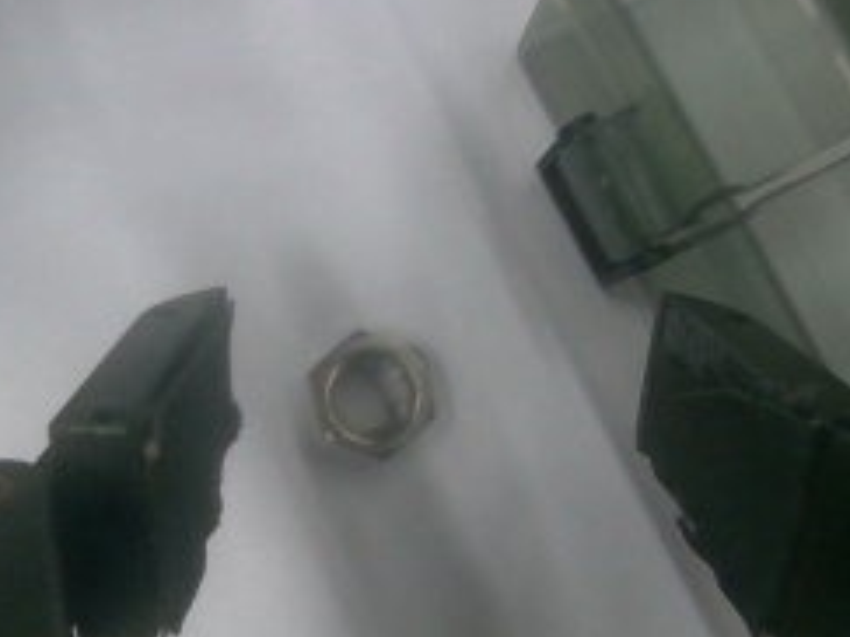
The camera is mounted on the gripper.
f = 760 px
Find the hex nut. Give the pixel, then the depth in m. (x=372, y=393), 0.130 metres
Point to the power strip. not in the image
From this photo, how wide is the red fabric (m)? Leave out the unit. not visible
